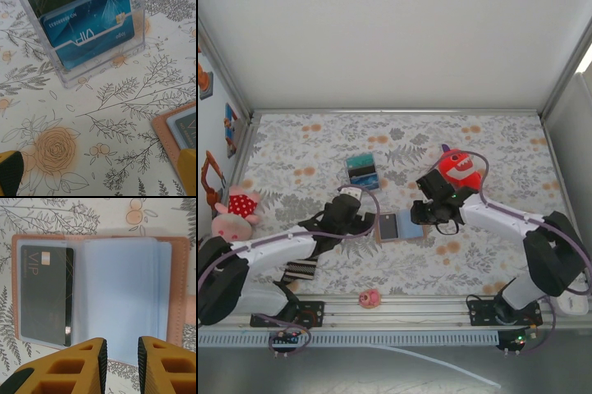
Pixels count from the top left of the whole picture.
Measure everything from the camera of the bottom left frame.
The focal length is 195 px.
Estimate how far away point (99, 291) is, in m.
0.154
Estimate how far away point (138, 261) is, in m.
0.138
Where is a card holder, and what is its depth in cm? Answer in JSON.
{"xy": [101, 291], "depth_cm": 15.3}
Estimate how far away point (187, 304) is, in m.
0.140
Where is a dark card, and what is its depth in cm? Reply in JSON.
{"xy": [47, 296], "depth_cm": 17.1}
